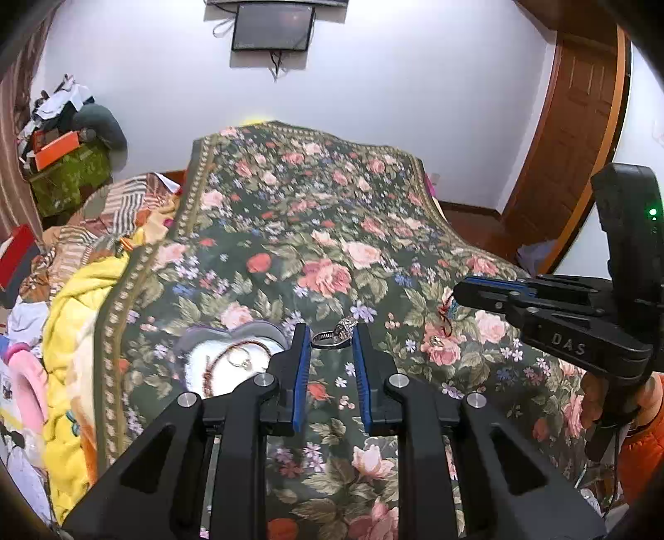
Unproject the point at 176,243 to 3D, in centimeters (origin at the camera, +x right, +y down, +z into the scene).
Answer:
(-21.7, -3.4, 30.5)

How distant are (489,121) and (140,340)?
2.178 metres

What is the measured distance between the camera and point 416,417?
2.38 inches

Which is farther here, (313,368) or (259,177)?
(259,177)

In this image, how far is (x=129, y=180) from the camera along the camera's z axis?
2.366 feet

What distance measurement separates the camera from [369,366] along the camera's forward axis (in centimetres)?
8.7

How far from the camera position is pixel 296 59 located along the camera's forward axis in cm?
101.9

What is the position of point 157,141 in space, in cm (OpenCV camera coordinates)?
(-105.2, -75.5, 112.5)

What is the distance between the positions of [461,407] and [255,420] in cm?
6.2

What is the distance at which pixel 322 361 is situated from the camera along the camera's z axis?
0.771 ft

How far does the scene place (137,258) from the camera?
0.290 meters

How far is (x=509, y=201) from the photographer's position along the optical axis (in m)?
1.820

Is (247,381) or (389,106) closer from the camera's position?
(247,381)

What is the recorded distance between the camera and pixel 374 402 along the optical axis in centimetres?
7.2

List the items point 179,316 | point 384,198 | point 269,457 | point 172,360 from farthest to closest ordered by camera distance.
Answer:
1. point 384,198
2. point 179,316
3. point 172,360
4. point 269,457

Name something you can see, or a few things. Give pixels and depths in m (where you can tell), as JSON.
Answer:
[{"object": "red thread", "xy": [446, 322]}, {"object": "beaded chain", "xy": [220, 359]}, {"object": "wooden door", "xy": [577, 137]}, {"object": "silver ring", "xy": [337, 332]}, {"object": "box", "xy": [195, 337], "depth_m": 0.194}, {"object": "floral bedspread", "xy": [324, 233], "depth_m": 0.348}]

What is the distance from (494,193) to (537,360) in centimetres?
223.6

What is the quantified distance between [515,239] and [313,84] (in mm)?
1960
